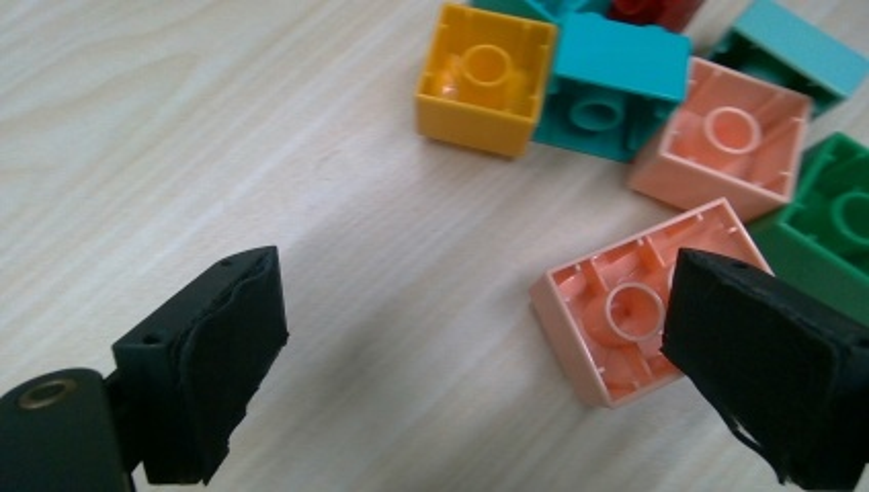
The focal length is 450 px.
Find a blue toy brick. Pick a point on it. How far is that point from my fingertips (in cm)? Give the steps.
Where the fingertips would meet: pixel (472, 275), depth ≈ 11.4 cm
Blue toy brick: pixel (619, 66), depth ≈ 10.6 cm
Forward = object depth − fingertip depth = 10.6 − 11.4 = -0.8 cm
Right of the fingertips ≈ 3.5 cm
Down from the fingertips ≈ -5.0 cm
Straight-line distance = √(forward² + right² + down²) = √((-0.8)² + 3.5² + (-5.0)²) = 6.2 cm
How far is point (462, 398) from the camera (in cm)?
11.5
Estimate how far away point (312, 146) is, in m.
0.135
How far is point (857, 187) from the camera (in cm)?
10.9
